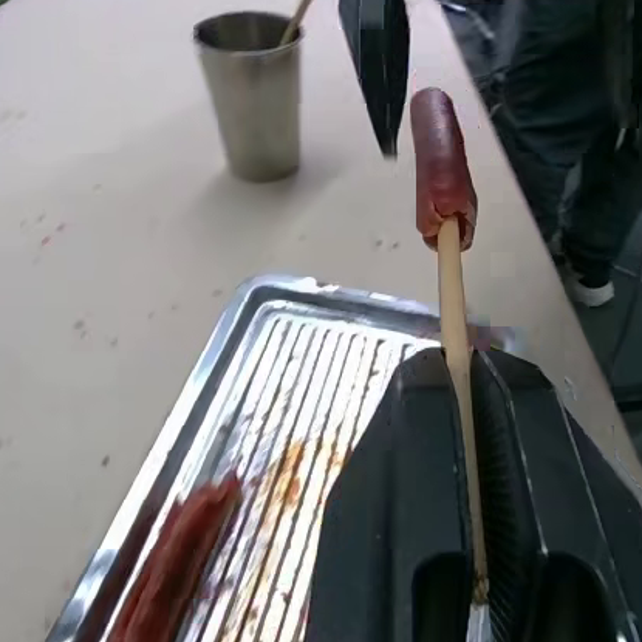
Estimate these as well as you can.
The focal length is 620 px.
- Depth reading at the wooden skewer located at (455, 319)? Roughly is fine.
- 105 mm
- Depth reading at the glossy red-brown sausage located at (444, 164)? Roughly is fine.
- 133 mm
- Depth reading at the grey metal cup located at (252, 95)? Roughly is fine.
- 350 mm
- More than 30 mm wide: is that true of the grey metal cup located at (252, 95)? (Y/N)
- Y
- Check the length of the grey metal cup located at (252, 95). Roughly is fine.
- 99 mm
